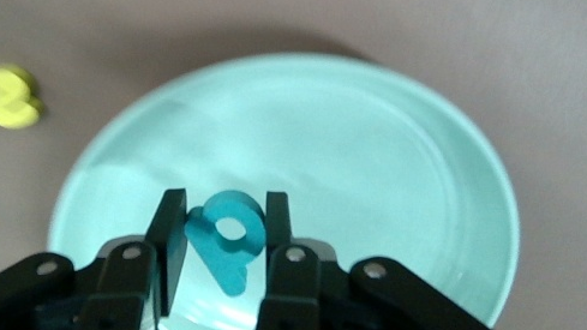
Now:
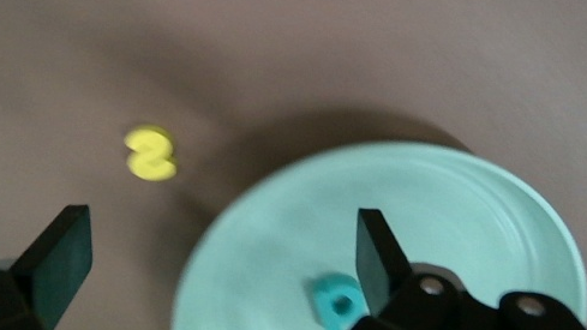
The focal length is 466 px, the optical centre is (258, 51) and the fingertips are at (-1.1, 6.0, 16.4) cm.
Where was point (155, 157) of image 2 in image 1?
[12, 101]
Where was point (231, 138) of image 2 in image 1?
[103, 72]
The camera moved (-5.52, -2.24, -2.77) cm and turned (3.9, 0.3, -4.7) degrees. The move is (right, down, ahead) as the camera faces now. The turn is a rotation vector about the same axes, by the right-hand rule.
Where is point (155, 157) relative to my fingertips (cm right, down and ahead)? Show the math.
In image 1: (12, 101)
Lens distortion: small
Without the rotation = (12, 101) rotated by (-3.9, -0.3, 4.7) degrees = (2, 113)
Disparity in x = 2 - 155 = -153 px
Pixels from centre = 2 - 258 = -256 px
Depth = (focal length * move right - pixels from centre * move ahead) / disparity = (466 * (-5.52) - (-256) * (-2.77)) / (-153) = (-2572.32 - 709.12) / (-153) = -3281.44 / (-153) = 21.4 cm
Right of the camera = (x - centre x) * depth / focal length = (155 - 258) * 21.4 / 466 = -4.7 cm
Down from the camera = (y - centre y) * depth / focal length = (157 - 51) * 21.4 / 466 = 4.9 cm
Offset = (right, down, depth) - fingertips = (-4.7, 4.9, 21.4) - (-1.1, 6.0, 16.4) = (-3.6, -1.1, 5.0) cm
Would the fingertips close on that exact spot? no
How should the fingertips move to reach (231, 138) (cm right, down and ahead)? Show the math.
In image 1: (103, 72)
Lens distortion: small
Without the rotation = (103, 72) rotated by (-3.9, -0.3, 4.7) degrees = (97, 91)
Disparity in x = 97 - 231 = -134 px
Pixels from centre = 97 - 258 = -161 px
Depth = (focal length * move right - pixels from centre * move ahead) / disparity = (466 * (-5.52) - (-161) * (-2.77)) / (-134) = (-2572.32 - 445.97) / (-134) = -3018.29 / (-134) = 22.5 cm
Right of the camera = (x - centre x) * depth / focal length = (231 - 258) * 22.5 / 466 = -1.3 cm
Down from the camera = (y - centre y) * depth / focal length = (138 - 51) * 22.5 / 466 = 4.2 cm
Offset = (right, down, depth) - fingertips = (-1.3, 4.2, 22.5) - (-1.1, 6.0, 16.4) = (-0.2, -1.8, 6.1) cm
Would the fingertips close on that exact spot? no
